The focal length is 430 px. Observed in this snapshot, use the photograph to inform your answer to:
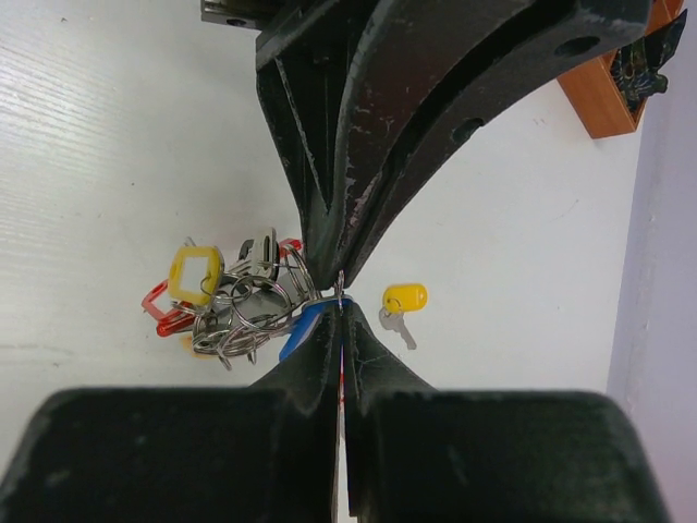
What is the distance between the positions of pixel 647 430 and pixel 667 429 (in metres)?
0.023

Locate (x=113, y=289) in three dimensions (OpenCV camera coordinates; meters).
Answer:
(-0.131, 0.015, 0.236)

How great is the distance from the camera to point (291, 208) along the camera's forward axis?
29.5cm

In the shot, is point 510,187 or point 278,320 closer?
point 278,320

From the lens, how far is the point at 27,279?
0.214 metres

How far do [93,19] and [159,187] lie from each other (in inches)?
3.65

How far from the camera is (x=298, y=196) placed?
15.3cm

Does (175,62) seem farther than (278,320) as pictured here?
Yes

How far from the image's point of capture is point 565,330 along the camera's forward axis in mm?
508

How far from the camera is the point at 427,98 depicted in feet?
0.323

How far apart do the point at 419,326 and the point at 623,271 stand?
389 mm

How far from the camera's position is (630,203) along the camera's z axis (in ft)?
1.928

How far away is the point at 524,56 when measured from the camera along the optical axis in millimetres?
81

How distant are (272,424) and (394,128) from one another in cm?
8.3

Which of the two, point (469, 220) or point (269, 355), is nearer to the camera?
point (269, 355)

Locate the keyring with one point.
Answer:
[246, 304]

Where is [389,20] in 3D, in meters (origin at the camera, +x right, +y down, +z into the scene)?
(0.007, -0.039, 0.068)

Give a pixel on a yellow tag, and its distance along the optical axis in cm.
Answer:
(197, 272), 16.1 cm

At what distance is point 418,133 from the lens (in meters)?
0.107
